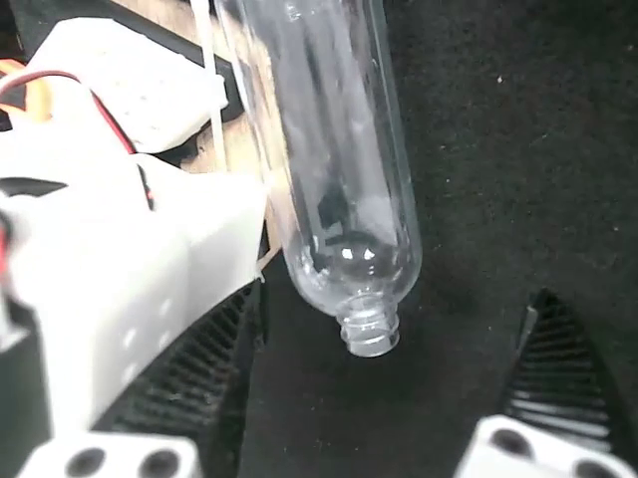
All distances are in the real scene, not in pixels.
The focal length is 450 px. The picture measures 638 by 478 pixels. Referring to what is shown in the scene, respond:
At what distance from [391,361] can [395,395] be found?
0.016 metres

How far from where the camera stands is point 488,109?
0.134 metres

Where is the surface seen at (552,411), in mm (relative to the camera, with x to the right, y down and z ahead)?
(43, 31, 81)

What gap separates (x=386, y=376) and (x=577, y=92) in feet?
0.391

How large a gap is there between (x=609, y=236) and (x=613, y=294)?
20 mm

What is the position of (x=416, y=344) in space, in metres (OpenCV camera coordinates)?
(0.039, 0.041, 0.171)

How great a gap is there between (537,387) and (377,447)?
12.7 cm

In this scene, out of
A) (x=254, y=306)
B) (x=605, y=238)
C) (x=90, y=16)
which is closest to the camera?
(x=254, y=306)

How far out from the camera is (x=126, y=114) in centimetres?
15.4

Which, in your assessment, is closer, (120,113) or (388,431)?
(120,113)

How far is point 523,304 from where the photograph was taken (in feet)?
0.501

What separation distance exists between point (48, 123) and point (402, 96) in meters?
0.125

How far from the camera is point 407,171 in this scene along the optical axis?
5.67 inches

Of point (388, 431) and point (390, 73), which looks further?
point (388, 431)

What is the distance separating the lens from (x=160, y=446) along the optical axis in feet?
0.251

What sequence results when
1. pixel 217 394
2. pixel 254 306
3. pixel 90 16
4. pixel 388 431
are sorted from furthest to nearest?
pixel 388 431, pixel 90 16, pixel 254 306, pixel 217 394

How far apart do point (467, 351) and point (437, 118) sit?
0.279 ft

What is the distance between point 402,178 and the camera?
13.9cm

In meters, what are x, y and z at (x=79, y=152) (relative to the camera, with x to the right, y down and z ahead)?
(-0.085, -0.030, 0.165)

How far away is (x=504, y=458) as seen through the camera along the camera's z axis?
71 mm

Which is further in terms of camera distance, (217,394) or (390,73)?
(390,73)

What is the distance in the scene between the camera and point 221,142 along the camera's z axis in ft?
0.535

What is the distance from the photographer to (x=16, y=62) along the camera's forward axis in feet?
0.557
